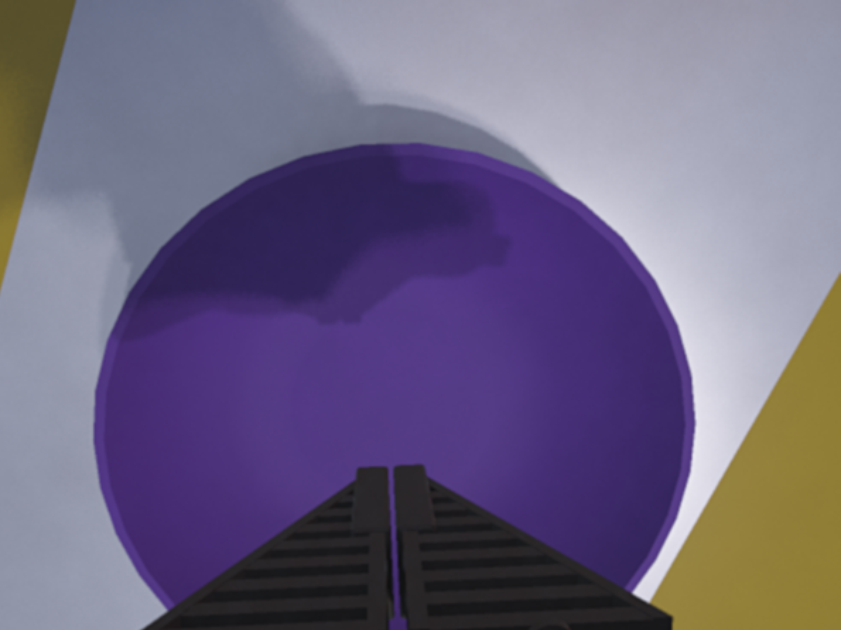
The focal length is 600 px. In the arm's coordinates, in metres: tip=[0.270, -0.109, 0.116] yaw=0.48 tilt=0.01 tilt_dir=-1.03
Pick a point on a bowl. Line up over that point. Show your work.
Bowl: at (392, 365)
Spot straight below the gripper: (386, 378)
Gap right in the image ≈ 0.001 m
Gap up in the image ≈ 0.005 m
Image right, in the arm's axes = (cos(yaw), sin(yaw)) = (cos(0.48), sin(0.48)) = (0.887, 0.462)
Image up, in the arm's axes = (-sin(yaw), cos(yaw)) = (-0.462, 0.887)
Move = gap right × image right + gap up × image up = 0.001 × (0.887, 0.462) + 0.005 × (-0.462, 0.887) = (-0.001, 0.005) m
Target = tip + move = (0.270, -0.109) + (-0.001, 0.005) = (0.269, -0.104) m
Length of the move = √((-0.001)² + 0.005²) = 0.005 m
Already lined up (within 0.02 m)? 0.005 < 0.02, so yes
